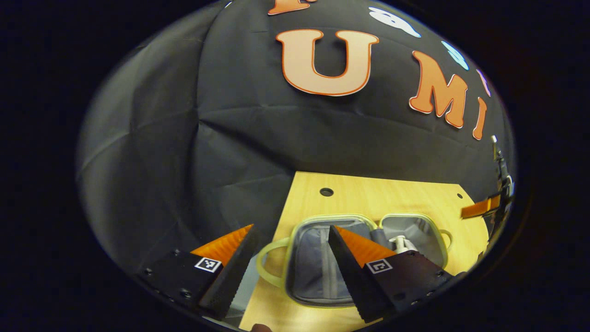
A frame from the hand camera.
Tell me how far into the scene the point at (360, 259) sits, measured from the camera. 7.9 cm
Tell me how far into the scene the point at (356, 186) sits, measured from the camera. 64.3 cm
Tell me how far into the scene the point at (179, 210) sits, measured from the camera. 50.1 cm
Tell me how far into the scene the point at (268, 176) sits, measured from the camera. 75.7 cm
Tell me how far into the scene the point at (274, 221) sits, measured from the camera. 86.6 cm
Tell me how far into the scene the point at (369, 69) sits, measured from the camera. 34.4 cm
